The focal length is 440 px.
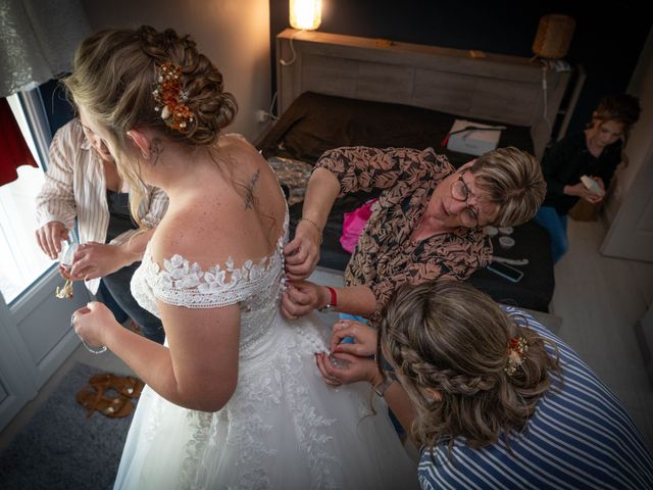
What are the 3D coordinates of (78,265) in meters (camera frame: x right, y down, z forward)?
(-0.78, 0.07, 1.38)

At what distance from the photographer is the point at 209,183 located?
3.07 ft

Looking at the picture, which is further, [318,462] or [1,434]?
[1,434]

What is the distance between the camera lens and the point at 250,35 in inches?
143

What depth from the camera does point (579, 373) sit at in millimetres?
1046

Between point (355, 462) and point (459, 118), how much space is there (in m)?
2.98

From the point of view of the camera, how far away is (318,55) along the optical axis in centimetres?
379

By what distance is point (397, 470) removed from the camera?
4.34ft

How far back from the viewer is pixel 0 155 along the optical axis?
158 cm

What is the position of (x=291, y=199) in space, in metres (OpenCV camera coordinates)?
(-0.19, -0.25, 2.40)

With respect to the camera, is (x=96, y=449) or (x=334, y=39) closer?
(x=96, y=449)

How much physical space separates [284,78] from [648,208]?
3.05 m

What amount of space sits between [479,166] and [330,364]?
0.77 meters

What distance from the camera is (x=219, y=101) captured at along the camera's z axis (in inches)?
37.3

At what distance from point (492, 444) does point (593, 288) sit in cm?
245

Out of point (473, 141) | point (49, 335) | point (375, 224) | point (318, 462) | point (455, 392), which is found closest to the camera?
point (455, 392)

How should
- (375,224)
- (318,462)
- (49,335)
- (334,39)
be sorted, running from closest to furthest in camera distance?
(318,462)
(375,224)
(49,335)
(334,39)

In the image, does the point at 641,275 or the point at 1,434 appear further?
the point at 641,275

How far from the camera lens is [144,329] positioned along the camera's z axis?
198cm

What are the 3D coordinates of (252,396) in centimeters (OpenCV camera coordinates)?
(-20, 40, 118)

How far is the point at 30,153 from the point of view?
167 cm

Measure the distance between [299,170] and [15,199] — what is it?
142cm

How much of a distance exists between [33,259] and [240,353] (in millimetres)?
1516
